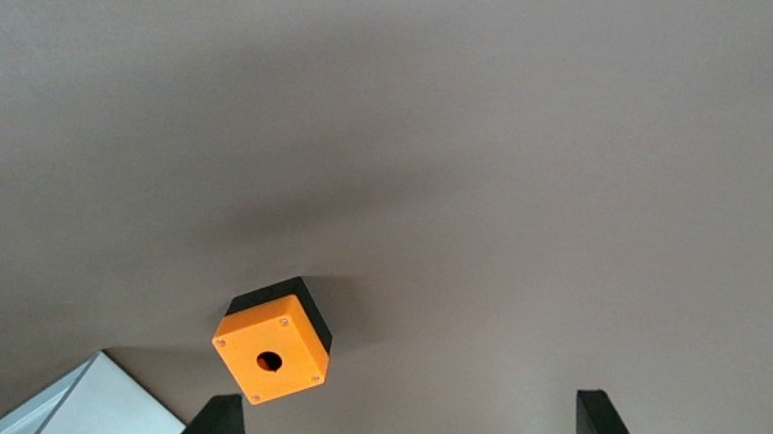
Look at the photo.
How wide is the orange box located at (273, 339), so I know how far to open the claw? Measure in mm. roughly 95 mm
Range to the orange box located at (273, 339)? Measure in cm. roughly 47.3 cm
